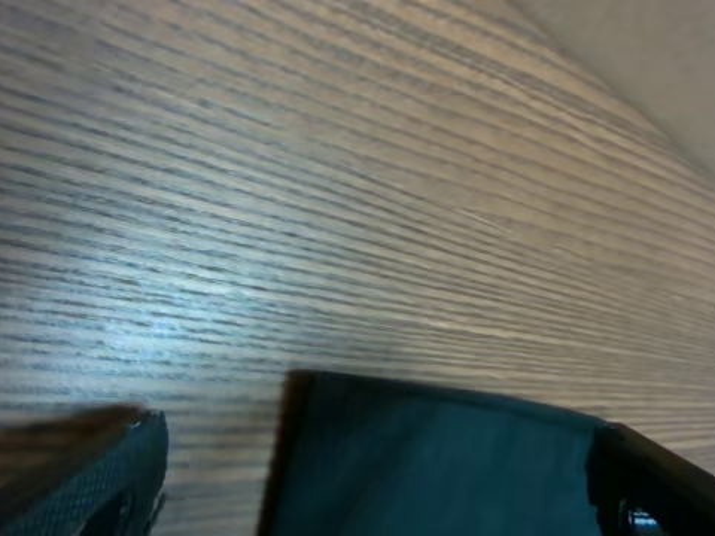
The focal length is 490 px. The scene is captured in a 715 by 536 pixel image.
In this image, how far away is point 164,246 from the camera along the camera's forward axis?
0.106m

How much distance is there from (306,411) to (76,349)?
5.4 centimetres

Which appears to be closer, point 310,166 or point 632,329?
point 310,166

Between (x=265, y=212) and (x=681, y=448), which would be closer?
(x=265, y=212)

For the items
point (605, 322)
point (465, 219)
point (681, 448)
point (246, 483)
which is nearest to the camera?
point (246, 483)

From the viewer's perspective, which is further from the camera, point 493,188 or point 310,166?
point 493,188

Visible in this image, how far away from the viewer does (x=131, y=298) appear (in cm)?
10.2

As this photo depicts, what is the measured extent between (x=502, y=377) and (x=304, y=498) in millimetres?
81

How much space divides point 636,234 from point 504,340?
11.1 centimetres

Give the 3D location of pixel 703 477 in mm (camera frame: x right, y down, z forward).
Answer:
(50, 30, 67)

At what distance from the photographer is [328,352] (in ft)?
0.420

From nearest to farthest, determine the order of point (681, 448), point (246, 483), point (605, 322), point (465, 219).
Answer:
point (246, 483)
point (465, 219)
point (605, 322)
point (681, 448)

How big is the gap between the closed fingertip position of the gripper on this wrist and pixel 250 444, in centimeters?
3.6

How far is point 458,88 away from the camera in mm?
160

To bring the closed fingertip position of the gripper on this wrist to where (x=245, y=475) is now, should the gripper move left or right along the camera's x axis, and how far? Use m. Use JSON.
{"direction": "left", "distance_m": 0.030}

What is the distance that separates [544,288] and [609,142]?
85 millimetres

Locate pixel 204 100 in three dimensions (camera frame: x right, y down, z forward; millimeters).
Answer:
(-35, -38, 112)

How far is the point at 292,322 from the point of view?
0.122 m

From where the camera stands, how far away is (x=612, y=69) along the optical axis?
20.5cm

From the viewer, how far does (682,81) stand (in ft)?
0.672

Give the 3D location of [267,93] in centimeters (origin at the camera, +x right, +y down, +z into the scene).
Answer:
(-2.2, -4.3, 12.1)

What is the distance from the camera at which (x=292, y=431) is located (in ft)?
0.397

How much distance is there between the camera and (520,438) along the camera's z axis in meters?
0.168

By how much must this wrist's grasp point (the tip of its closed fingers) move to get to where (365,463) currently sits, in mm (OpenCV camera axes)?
(-2, 20, 37)

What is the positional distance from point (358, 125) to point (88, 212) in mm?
72

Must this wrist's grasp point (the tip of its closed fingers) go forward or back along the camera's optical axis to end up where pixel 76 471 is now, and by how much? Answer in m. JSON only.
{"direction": "back", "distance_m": 0.024}

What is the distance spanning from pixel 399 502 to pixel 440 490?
16 mm
